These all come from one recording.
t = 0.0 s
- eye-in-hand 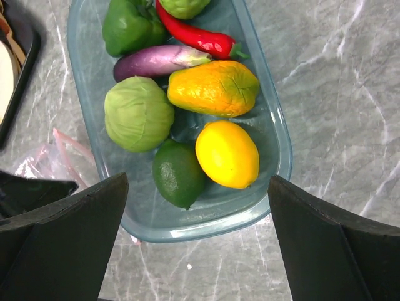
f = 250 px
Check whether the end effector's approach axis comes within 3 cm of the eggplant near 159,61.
No
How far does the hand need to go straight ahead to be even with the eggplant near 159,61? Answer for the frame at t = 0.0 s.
Around 20.3 cm
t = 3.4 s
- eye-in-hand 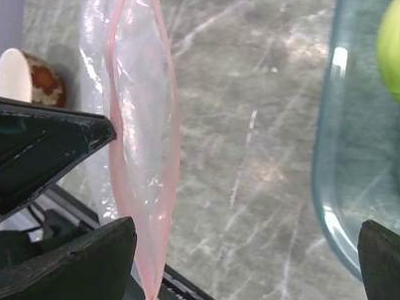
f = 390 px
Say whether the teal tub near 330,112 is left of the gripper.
No
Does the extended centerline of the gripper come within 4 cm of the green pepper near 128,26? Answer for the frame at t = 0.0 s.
No
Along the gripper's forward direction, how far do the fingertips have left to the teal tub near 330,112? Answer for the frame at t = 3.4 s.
Around 11.8 cm
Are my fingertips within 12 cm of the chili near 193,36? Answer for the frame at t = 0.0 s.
No
